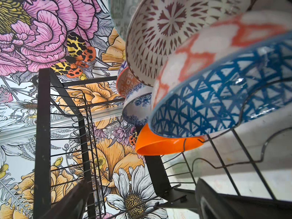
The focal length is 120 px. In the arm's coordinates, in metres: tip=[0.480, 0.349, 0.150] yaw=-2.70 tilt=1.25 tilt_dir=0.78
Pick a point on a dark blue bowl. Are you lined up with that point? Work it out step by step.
Dark blue bowl: at (216, 99)
Going straight down, the gripper lands at: (253, 139)
Offset right in the image ≈ -0.048 m
Offset up in the image ≈ 0.016 m
Image right, in the arm's axes = (cos(yaw), sin(yaw)) = (cos(-2.70), sin(-2.70)) = (-0.904, -0.427)
Image up, in the arm's axes = (-sin(yaw), cos(yaw)) = (0.427, -0.904)
Move = offset right × image right + offset up × image up = -0.048 × (-0.904, -0.427) + 0.016 × (0.427, -0.904) = (0.050, 0.006) m
New position = tip + move = (0.480, 0.349) + (0.050, 0.006) = (0.530, 0.355) m
Distance to move = √(0.050² + 0.006²) = 0.050 m
Lined up (within 0.02 m)? 0.050 ≥ 0.02, so no
